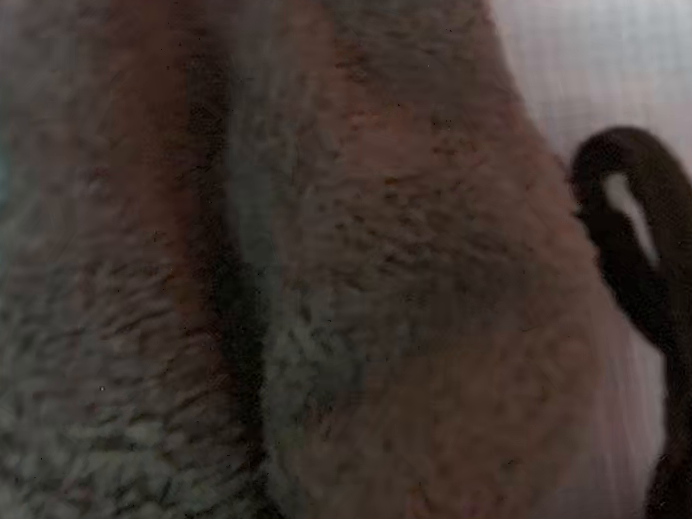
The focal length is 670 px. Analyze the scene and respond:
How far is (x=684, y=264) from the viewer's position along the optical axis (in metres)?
0.099

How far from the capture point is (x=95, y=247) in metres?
0.090

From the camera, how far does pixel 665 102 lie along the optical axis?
106 millimetres

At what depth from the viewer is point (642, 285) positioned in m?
0.101

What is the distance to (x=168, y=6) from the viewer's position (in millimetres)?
92

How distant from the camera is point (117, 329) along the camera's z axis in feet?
0.289

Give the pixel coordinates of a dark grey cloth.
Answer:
(248,181)

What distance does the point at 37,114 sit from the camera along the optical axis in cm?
9.4

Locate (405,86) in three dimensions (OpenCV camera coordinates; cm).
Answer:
(0.8, -2.1, 8.5)

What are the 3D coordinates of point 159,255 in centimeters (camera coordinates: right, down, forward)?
(-2.4, -0.1, 8.9)

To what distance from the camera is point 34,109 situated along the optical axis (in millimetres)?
94
